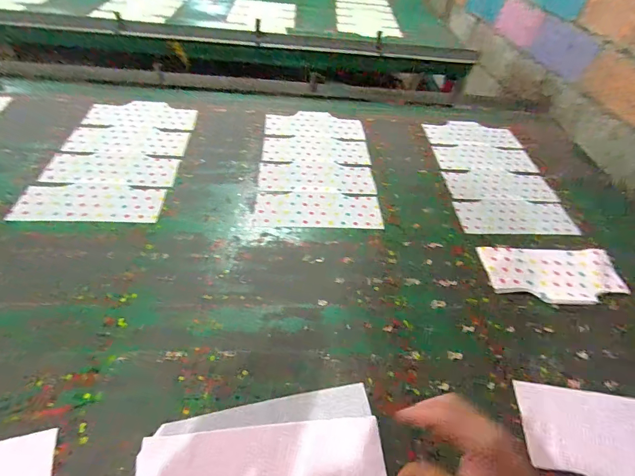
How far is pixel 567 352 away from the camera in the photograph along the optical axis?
0.645 m

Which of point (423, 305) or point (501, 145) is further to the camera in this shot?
point (501, 145)

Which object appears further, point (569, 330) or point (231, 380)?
point (569, 330)

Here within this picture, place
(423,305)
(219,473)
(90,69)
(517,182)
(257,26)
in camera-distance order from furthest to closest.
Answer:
(257,26), (90,69), (517,182), (423,305), (219,473)

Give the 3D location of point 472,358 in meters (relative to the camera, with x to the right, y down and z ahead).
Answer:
(0.271, 0.210, 0.614)

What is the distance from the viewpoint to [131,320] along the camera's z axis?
0.596 m

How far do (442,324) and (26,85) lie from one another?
1.429m

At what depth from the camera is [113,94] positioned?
1267 mm

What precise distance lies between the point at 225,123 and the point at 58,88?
2.144 feet

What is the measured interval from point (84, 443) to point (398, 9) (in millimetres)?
2515

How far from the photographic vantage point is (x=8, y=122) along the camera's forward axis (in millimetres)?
1075

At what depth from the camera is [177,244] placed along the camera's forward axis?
2.320 ft

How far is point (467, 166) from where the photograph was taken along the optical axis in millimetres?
1016

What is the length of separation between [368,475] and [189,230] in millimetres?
539

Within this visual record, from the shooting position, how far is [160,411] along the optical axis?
506 mm

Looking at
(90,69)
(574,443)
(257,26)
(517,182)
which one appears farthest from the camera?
(257,26)

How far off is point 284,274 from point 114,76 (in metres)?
1.110

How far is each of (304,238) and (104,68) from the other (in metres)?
1.086

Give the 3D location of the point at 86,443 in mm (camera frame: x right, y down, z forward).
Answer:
(-310, 277, 473)

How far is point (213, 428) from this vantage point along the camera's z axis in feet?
1.608

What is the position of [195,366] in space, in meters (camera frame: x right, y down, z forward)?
(-0.192, 0.202, 0.554)

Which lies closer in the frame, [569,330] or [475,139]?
[569,330]

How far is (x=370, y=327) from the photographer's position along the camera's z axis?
2.034ft
